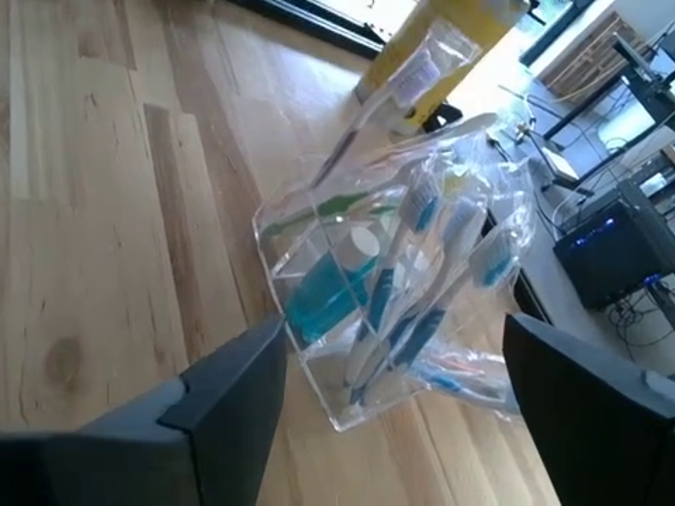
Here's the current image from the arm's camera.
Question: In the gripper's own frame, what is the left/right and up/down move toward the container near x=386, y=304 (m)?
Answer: 0.003 right, then 0.065 down

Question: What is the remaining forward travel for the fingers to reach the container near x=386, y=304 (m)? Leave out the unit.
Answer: 0.141

